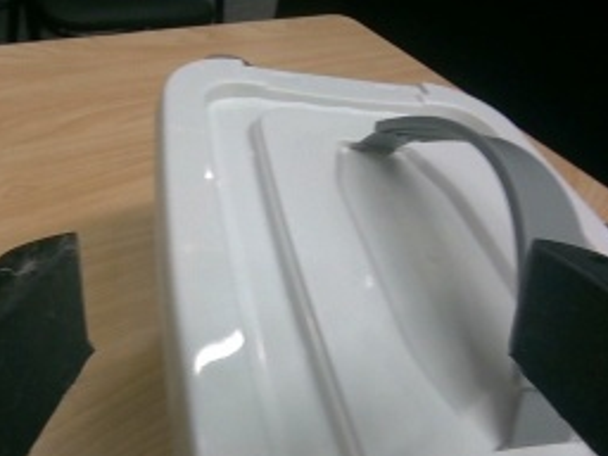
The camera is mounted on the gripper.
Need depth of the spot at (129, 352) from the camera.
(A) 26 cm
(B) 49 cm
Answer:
A
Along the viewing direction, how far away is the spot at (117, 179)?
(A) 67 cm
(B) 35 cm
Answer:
B
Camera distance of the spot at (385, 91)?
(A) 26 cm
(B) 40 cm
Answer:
A
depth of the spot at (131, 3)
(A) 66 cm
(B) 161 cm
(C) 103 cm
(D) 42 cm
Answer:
C
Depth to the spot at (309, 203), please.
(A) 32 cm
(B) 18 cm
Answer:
B
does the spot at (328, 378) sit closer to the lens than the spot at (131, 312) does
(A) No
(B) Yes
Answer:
B
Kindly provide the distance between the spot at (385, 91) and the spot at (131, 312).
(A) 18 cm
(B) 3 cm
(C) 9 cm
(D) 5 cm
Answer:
A
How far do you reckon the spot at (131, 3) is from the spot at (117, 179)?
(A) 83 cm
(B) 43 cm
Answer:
A
